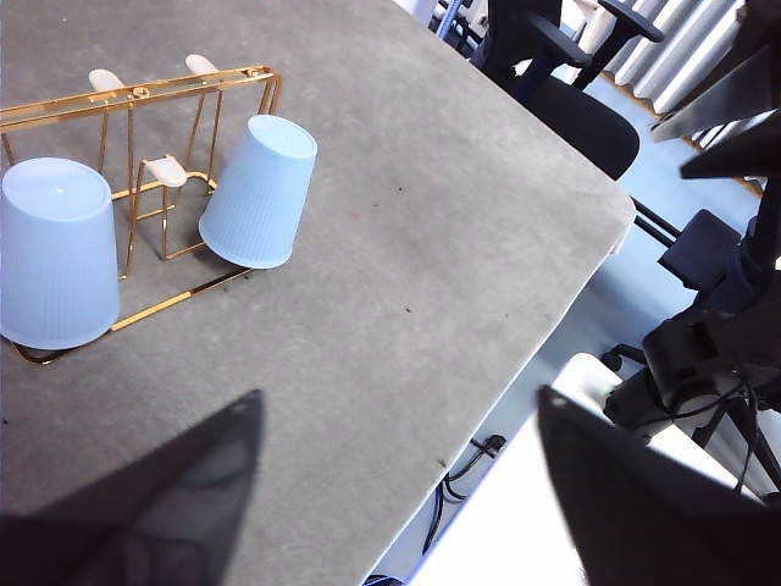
the rack located at (134,93) in-plane TCP correction (inches; count right and down as positive) = [-6.8, -2.6]
TCP advance needed to reach the rack located at (134,93) (inches) = 10.6
